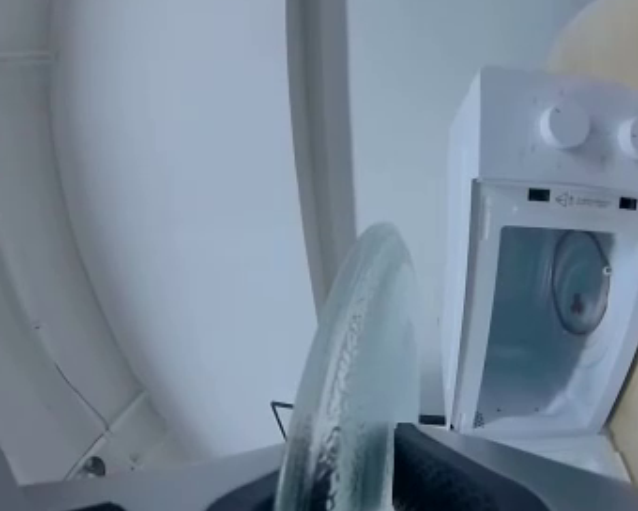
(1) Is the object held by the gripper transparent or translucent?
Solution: Yes, the held object is see-through.
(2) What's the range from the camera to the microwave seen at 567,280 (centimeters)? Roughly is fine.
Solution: The estimated depth of the microwave seen at 567,280 from the camera is 36 cm.
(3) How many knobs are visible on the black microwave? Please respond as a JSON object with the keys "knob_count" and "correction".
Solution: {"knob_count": 2, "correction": "The microwave is white, not black."}
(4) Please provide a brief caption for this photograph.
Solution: Gripper holding a glass plate near an open appliance
